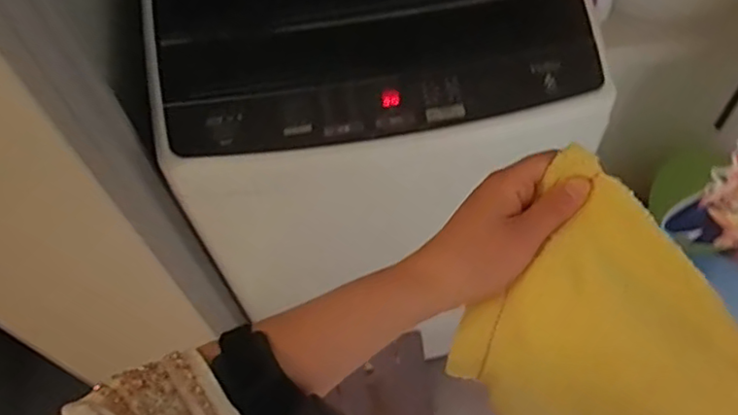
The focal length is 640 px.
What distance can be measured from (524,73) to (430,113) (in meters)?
0.122

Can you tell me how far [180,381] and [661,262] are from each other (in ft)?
0.930

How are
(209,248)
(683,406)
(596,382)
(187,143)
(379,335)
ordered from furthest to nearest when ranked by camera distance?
(209,248) > (187,143) > (379,335) > (596,382) > (683,406)

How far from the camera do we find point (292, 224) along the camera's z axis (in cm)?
79.1

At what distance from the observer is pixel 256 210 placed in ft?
2.543

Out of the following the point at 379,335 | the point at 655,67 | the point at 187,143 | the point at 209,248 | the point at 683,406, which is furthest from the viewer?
the point at 655,67

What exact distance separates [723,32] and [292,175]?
0.776 m

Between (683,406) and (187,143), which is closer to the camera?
(683,406)

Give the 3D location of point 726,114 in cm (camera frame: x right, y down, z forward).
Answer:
(68.4, -17.8, 120.6)

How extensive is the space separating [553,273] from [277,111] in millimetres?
447

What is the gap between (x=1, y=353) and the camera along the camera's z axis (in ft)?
3.460

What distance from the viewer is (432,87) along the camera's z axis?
749 mm

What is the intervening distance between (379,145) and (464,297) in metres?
0.370

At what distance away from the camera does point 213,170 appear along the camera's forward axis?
72.8 cm

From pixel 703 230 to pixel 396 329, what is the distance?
94.9 centimetres

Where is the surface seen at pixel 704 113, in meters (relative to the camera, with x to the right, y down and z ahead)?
(0.642, -0.180, 1.211)

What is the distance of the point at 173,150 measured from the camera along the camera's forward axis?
0.726 m

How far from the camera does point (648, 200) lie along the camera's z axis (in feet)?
4.338

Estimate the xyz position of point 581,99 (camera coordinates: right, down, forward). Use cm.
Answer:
(24.9, -12.6, 75.1)

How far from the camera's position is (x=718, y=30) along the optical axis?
104.2 cm

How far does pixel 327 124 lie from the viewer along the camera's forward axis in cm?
73.2

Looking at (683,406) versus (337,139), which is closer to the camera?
(683,406)
